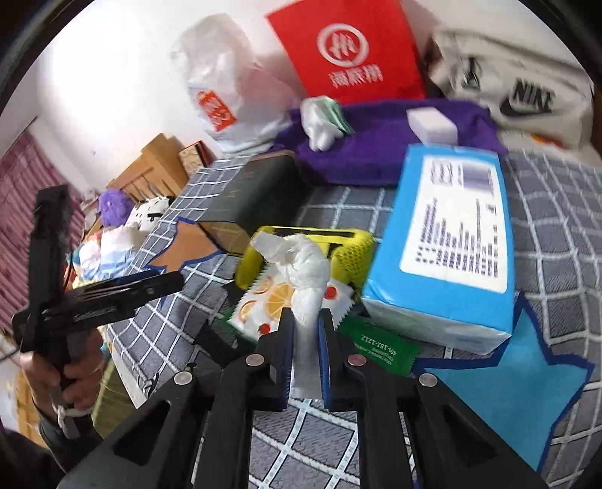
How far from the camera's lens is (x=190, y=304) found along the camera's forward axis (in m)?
0.247

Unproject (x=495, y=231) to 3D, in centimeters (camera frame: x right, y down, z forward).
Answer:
(11.4, -1.5, 10.4)

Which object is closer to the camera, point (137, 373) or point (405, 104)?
point (137, 373)

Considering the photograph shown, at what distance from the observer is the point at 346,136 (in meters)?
0.340

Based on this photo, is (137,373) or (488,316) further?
(137,373)

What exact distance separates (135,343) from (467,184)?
41.0cm

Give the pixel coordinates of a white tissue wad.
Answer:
[305, 271]

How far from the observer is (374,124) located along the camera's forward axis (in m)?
0.338

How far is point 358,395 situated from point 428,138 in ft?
0.996

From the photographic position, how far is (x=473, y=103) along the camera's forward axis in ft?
0.747

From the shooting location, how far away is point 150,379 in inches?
7.69

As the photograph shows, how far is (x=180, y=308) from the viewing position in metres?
0.251

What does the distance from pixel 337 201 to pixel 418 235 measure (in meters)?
0.145

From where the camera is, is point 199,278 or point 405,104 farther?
point 405,104

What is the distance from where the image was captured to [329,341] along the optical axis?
88 millimetres

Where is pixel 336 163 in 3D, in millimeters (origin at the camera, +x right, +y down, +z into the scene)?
(35, -106, 246)

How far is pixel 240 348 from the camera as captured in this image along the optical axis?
19.0cm

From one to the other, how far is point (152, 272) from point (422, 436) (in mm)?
279
